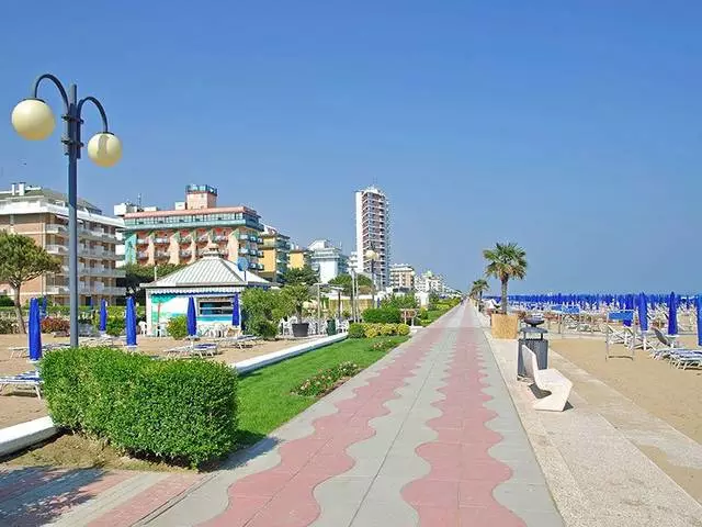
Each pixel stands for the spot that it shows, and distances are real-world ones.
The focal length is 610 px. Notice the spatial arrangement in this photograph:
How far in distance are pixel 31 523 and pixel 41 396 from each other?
22.3ft

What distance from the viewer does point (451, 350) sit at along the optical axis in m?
20.0

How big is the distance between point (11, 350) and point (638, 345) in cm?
2216

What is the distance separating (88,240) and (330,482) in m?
68.1

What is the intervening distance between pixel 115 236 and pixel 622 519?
7439 cm

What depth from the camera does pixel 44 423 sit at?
6.98m

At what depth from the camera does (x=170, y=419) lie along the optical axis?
226 inches

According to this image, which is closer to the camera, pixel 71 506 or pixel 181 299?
pixel 71 506

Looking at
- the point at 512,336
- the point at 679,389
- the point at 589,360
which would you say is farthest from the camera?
the point at 512,336

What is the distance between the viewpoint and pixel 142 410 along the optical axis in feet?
19.2

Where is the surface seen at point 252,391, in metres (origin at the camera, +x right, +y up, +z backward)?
(-1.76, -2.29, -10.96)

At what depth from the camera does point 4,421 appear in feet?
27.9

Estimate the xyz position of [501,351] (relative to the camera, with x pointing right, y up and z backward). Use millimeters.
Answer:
(4850, -2839, -19688)

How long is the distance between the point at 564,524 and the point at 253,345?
18.9 m

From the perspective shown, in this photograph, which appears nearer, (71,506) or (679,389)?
(71,506)

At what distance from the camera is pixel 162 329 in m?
27.5

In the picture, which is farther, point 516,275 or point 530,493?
point 516,275

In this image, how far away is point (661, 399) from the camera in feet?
37.0

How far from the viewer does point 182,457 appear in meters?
5.96

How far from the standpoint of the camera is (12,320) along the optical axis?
33969mm

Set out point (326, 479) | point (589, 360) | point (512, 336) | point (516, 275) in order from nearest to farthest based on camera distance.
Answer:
point (326, 479) < point (589, 360) < point (512, 336) < point (516, 275)

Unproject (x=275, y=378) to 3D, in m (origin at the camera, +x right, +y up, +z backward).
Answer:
(-1.56, -2.39, -12.75)

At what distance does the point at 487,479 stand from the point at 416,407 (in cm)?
375
